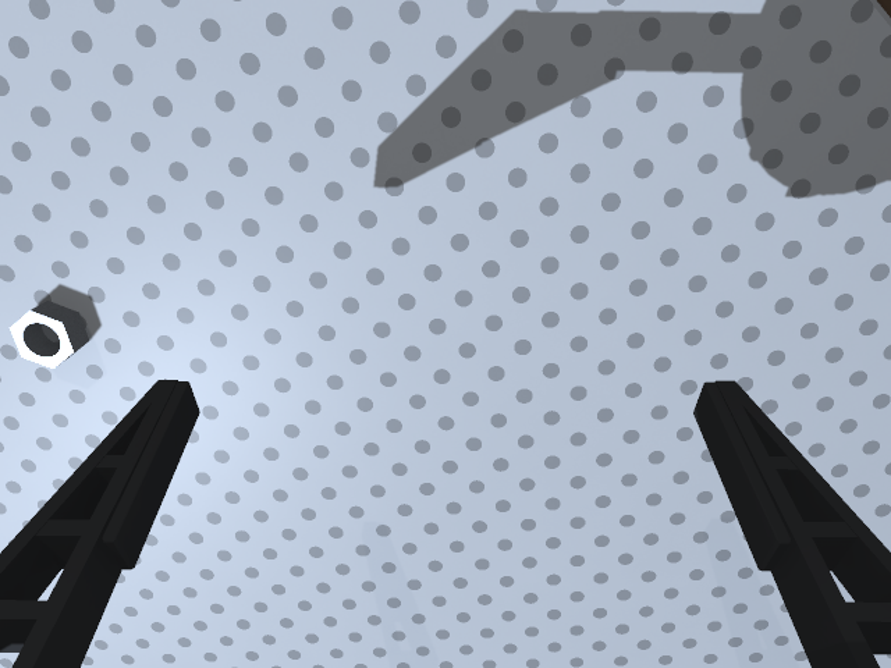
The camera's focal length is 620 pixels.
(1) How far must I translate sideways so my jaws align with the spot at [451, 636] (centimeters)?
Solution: Right by 0.2 centimetres
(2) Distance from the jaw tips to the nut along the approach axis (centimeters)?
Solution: 5.2 centimetres
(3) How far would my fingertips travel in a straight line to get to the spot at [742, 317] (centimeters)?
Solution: 10.2 centimetres
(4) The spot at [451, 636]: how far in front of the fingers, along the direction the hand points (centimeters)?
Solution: 1.8 centimetres
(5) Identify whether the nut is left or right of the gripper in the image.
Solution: Left
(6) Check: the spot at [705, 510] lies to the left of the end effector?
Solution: No
